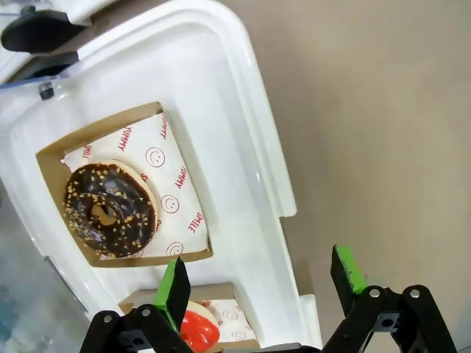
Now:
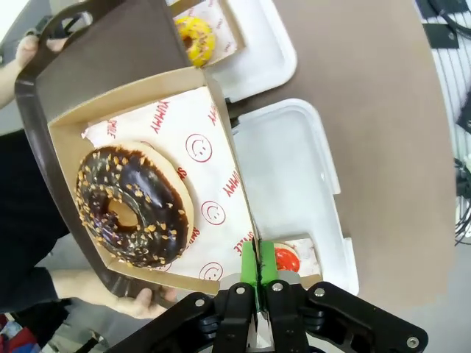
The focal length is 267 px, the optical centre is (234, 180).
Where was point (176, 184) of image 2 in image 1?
moved
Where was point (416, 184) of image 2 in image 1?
[440, 197]
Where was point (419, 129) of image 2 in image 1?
[453, 92]
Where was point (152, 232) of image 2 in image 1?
moved
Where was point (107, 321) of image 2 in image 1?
hidden
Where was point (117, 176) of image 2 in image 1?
moved
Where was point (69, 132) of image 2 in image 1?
moved
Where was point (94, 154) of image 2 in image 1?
moved
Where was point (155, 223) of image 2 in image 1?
moved
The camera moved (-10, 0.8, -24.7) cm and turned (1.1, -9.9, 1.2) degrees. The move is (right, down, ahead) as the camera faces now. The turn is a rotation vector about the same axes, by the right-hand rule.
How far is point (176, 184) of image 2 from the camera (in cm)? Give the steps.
Match in image 1: it moved, so can't triangulate
Depth by eye ≈ 14.6 cm
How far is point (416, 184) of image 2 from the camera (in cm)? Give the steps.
Match in image 1: (440, 197)
Lens distortion: too large to triangulate
Depth by eye ≈ 42.1 cm
